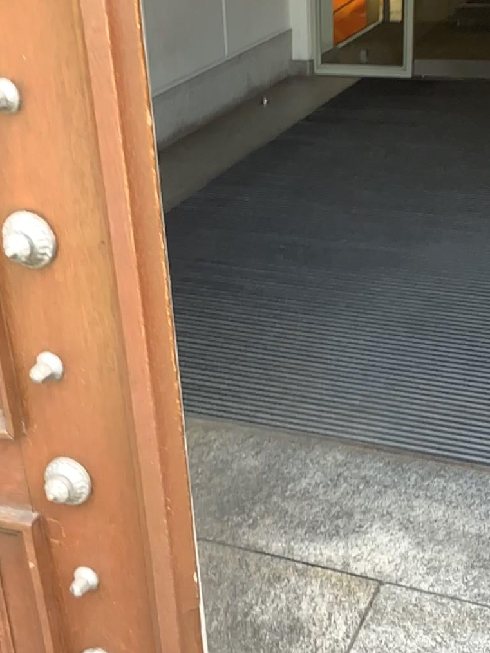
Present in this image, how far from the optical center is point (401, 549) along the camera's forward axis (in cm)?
228

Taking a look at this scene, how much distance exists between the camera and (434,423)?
277cm

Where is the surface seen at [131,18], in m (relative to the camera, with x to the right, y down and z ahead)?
(-0.10, -0.28, 0.92)

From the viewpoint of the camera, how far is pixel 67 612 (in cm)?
136

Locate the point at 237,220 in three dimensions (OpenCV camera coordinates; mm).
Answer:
(-32, -444, 4309)

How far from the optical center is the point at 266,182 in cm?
472

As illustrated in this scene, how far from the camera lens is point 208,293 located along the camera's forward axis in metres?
3.67

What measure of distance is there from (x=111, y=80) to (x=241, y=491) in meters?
1.69

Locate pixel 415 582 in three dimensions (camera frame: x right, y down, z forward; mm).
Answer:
(364, 546, 2177)

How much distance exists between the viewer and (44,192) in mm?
1071

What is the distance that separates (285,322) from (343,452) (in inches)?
32.8

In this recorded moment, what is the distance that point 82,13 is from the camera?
0.94m

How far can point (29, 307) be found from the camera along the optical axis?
1.15 m

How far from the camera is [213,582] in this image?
7.25 feet
